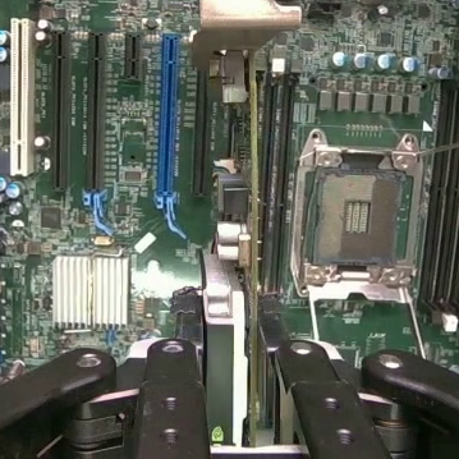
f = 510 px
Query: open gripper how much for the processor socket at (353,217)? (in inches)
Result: approximately 3.0 inches
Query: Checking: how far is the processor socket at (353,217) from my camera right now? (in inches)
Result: approximately 11.9 inches
